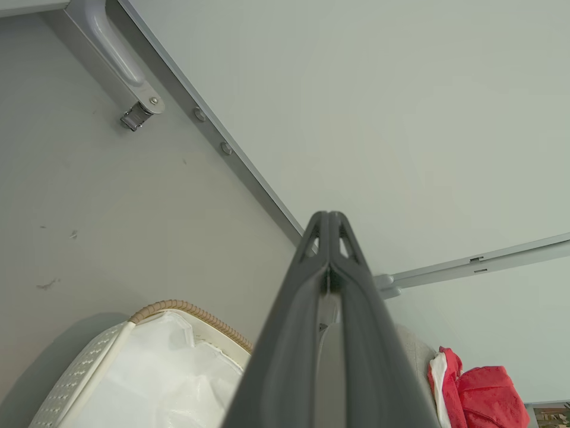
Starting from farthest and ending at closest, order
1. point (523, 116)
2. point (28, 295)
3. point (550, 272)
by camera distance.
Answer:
point (550, 272) → point (523, 116) → point (28, 295)

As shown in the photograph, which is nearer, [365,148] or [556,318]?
[365,148]

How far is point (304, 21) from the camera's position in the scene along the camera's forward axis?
21.70 inches

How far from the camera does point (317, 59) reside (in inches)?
22.89

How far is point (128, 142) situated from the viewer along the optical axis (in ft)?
2.073

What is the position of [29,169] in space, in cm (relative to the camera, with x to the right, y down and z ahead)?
(-39.5, -6.9, 47.7)

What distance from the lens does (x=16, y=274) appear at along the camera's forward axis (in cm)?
41.4

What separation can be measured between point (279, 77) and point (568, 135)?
2.018 ft

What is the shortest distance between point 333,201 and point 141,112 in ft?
1.558

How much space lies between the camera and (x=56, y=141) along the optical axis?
0.522 meters

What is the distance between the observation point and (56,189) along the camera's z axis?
0.495 meters

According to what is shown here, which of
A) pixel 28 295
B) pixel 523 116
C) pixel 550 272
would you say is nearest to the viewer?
pixel 28 295

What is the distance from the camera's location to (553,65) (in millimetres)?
455

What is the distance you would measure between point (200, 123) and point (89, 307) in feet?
1.574

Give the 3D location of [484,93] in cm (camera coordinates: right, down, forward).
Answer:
(39.4, -24.0, 52.1)

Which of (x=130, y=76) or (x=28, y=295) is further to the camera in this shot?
(x=130, y=76)

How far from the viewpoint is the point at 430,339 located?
0.978 meters

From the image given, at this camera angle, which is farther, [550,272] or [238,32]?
[550,272]

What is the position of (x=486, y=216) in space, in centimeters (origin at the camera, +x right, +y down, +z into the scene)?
(51.1, 0.3, 66.4)

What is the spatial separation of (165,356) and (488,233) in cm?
77.4

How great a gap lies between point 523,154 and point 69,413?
852 mm

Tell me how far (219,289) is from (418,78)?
2.025 ft

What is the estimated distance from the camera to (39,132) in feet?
1.660
